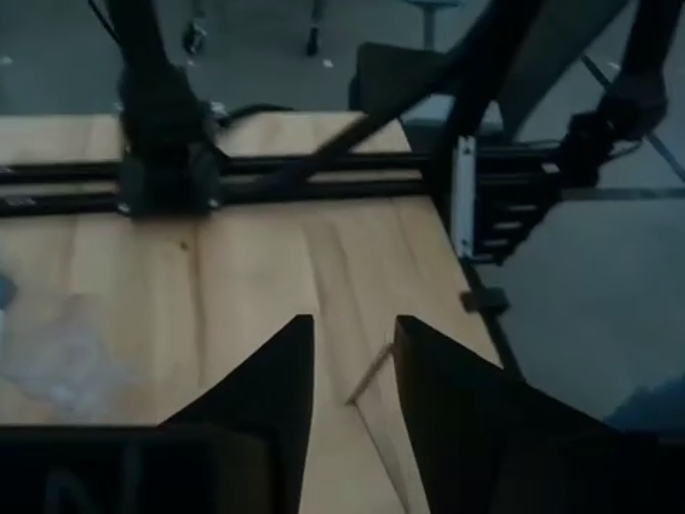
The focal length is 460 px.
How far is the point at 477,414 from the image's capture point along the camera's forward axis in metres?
0.065

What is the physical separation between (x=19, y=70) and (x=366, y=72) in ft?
5.562

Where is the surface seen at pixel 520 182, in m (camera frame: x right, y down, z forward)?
(0.270, -0.114, 0.719)

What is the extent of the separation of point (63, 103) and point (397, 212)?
6.436 feet

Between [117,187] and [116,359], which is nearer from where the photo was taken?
[116,359]

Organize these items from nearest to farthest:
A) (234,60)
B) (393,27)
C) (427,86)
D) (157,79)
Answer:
(157,79), (427,86), (234,60), (393,27)

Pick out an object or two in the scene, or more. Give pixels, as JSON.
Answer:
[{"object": "clear plastic cups", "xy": [60, 356]}]

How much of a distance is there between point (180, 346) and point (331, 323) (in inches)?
6.67

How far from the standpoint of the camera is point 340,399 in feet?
1.589

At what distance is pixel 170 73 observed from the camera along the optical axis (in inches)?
17.67

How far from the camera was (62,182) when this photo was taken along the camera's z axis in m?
0.576

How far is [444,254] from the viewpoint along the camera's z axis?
0.630 metres

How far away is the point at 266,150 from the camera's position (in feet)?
2.234

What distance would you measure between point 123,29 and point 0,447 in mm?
475

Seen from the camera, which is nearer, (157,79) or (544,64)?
(157,79)

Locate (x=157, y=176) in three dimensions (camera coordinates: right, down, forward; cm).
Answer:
(-22.7, -9.9, 55.6)

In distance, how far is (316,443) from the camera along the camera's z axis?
1.356 ft

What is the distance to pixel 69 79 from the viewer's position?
6.806 ft
